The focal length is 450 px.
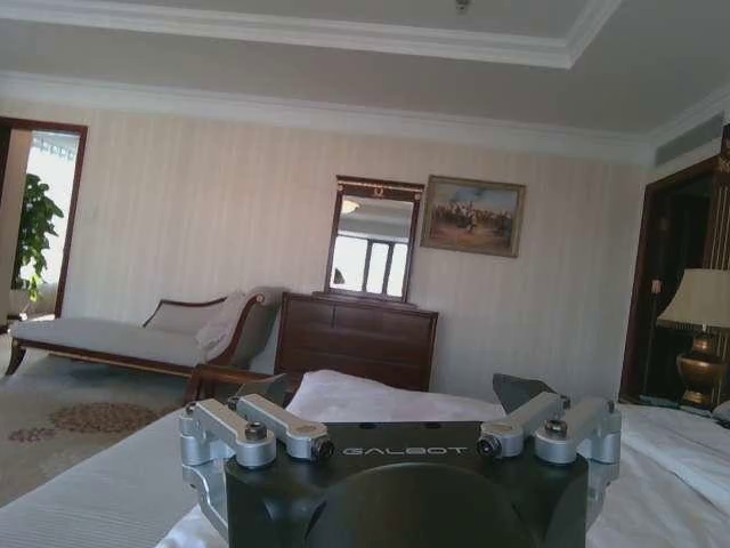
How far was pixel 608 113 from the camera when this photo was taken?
3.305 meters

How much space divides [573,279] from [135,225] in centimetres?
377.0

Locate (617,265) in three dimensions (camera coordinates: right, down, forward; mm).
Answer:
(2044, -111, 3638)

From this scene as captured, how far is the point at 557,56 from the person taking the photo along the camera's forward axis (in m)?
2.736

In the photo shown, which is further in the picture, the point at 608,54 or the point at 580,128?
the point at 580,128

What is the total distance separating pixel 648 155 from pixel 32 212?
6015 mm

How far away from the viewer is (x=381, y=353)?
3.305 m

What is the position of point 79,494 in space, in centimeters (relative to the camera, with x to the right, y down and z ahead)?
(-66.0, 49.6, 102.4)

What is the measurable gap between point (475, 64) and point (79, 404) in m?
3.335

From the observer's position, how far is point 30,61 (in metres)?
3.673

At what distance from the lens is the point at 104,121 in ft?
13.063

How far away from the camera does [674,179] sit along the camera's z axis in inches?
125.14

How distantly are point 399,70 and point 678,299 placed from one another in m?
2.211

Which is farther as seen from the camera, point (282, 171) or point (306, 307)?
point (282, 171)

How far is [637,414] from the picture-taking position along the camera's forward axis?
1.650 meters

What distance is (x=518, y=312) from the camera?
369.4 centimetres

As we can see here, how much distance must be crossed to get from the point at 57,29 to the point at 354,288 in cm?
278.9

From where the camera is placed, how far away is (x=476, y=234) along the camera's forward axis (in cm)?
373.0

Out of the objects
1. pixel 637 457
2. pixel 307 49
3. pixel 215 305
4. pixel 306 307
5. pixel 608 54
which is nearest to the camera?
pixel 637 457

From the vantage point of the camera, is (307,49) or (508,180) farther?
(508,180)

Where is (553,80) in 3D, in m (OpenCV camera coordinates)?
(1.230, -1.304, 2.934)

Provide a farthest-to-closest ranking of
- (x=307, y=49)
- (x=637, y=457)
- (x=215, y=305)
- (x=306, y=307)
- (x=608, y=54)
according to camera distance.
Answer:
1. (x=215, y=305)
2. (x=306, y=307)
3. (x=307, y=49)
4. (x=608, y=54)
5. (x=637, y=457)

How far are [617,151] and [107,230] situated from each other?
4.403 meters
